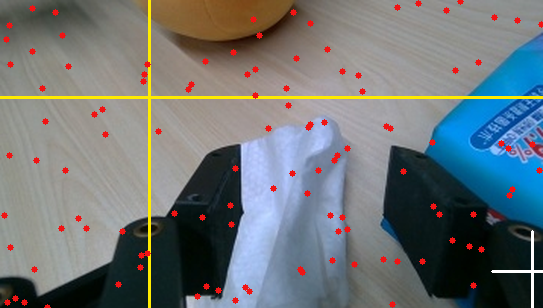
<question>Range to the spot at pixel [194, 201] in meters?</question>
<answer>The depth of the spot at pixel [194, 201] is 0.073 m.</answer>
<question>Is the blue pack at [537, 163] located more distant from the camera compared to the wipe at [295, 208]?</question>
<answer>Nope.</answer>
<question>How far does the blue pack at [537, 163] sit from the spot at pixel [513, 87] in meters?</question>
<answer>A string stretched from the spot at pixel [513, 87] to the blue pack at [537, 163] would measure 0.034 m.</answer>
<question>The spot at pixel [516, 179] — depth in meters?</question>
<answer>The camera is separated from the spot at pixel [516, 179] by 0.089 m.</answer>
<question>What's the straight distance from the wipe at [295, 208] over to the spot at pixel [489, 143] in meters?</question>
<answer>The distance of the wipe at [295, 208] from the spot at pixel [489, 143] is about 0.079 m.</answer>
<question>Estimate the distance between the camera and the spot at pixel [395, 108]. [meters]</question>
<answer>The z-distance from the camera to the spot at pixel [395, 108] is 0.191 m.</answer>
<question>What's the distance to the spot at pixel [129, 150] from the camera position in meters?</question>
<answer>As far as I can tell, the spot at pixel [129, 150] is 0.213 m from the camera.</answer>
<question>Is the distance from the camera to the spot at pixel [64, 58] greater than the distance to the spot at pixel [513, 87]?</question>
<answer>Yep.</answer>
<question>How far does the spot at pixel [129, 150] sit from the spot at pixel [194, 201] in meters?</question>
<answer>The distance of the spot at pixel [194, 201] from the spot at pixel [129, 150] is about 0.158 m.</answer>
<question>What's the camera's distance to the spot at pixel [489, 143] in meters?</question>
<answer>The camera is separated from the spot at pixel [489, 143] by 0.096 m.</answer>
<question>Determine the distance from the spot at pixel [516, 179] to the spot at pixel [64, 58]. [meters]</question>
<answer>The spot at pixel [64, 58] lies at a distance from the spot at pixel [516, 179] of about 0.340 m.</answer>
